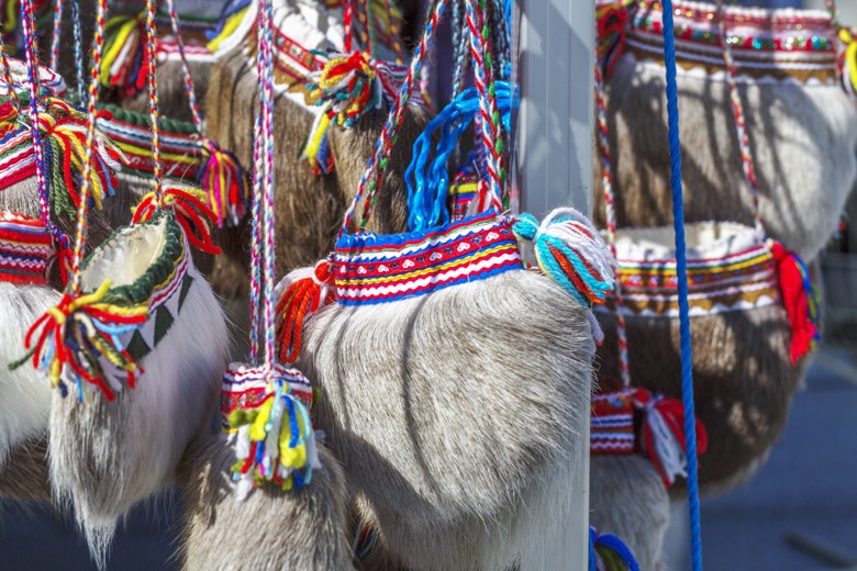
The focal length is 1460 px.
### Work out which of the multicolored tassel at pixel (86, 343) and the hanging cord at pixel (611, 220) is closer to the camera.
multicolored tassel

### Which is largest, the fur pouch at pixel (131, 372) or the red yarn tassel at pixel (796, 300)?
fur pouch

### What distance is the red yarn tassel at pixel (796, 300) from the camera at? [inches] Leave out the unit.
53.1

### What gripper opening do I need for the multicolored tassel at pixel (86, 343)? [inches] Leave out the unit.
3.3

### Teleop here, how wide is the yarn pom-pom at pixel (269, 426) so I can set the jaws? [inches] Leave out the unit.
2.0

### To pick up the hanging cord at pixel (611, 220), how wide is it across? [inches] Leave out the unit.
0.3

### how long the yarn pom-pom at pixel (269, 426) in real life
[inches] Leave out the unit.
3.0

### How distant is the multicolored tassel at pixel (86, 343) from the hanging cord at pixel (611, 220)? [inches] Leave out the unit.
24.2

